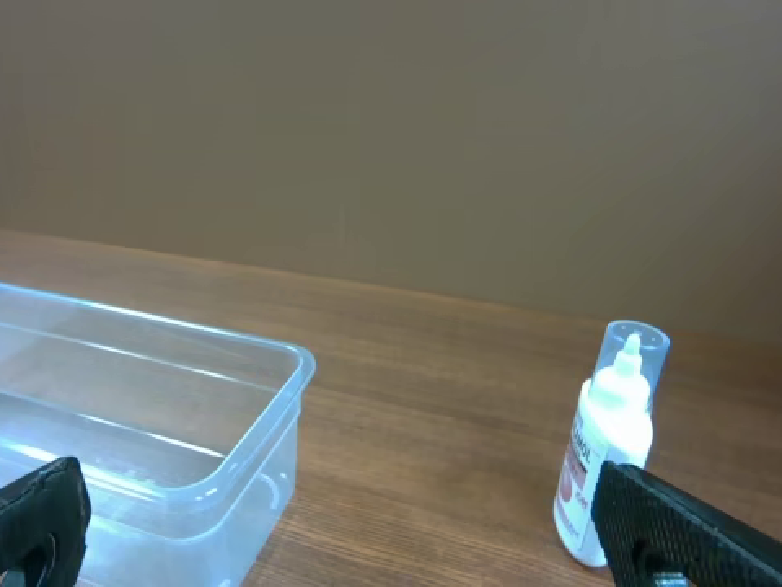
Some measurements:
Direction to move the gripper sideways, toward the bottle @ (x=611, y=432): right.
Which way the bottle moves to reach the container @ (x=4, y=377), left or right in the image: left.
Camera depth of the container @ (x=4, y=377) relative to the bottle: farther.
